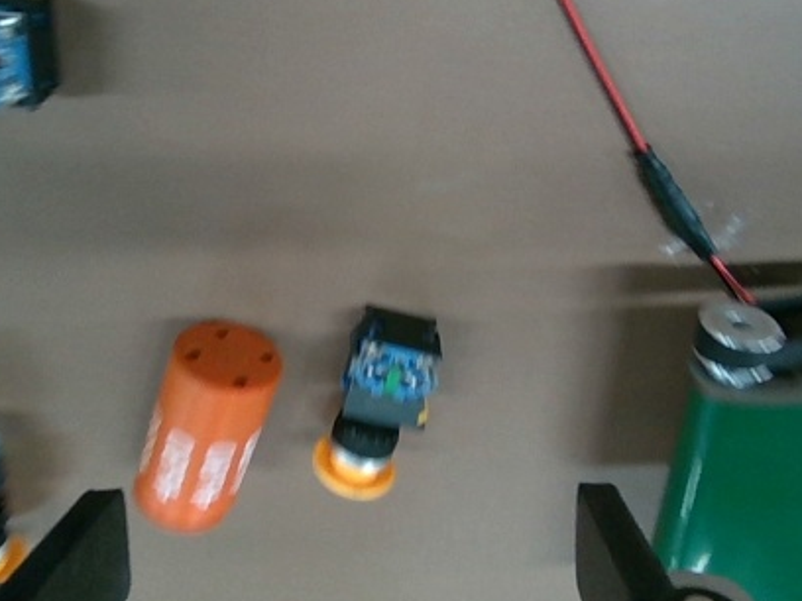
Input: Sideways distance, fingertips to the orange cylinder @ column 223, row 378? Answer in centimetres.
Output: left: 6.2
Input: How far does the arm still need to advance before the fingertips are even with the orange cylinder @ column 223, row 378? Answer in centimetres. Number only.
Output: 13.4
